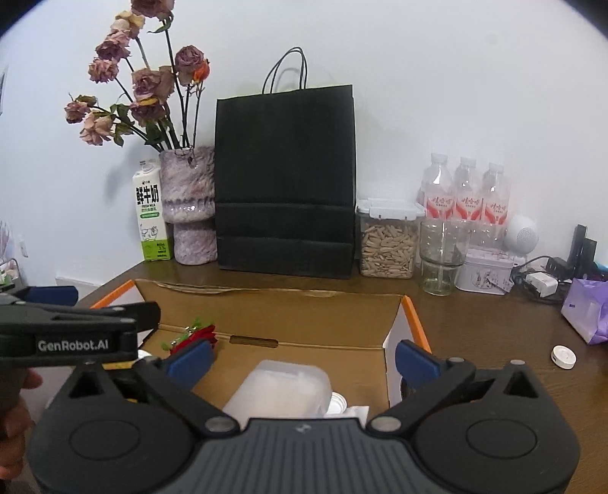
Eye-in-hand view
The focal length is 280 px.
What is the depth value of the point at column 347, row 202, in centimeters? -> Looks like 44 cm.
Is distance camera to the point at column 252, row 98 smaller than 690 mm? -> yes
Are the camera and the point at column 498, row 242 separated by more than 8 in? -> yes
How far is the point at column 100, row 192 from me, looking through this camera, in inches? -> Depth: 27 in.
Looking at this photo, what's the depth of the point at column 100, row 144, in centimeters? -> It's roughly 40 cm from the lens.
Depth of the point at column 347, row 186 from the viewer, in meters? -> The point at column 347, row 186 sits about 0.43 m away.
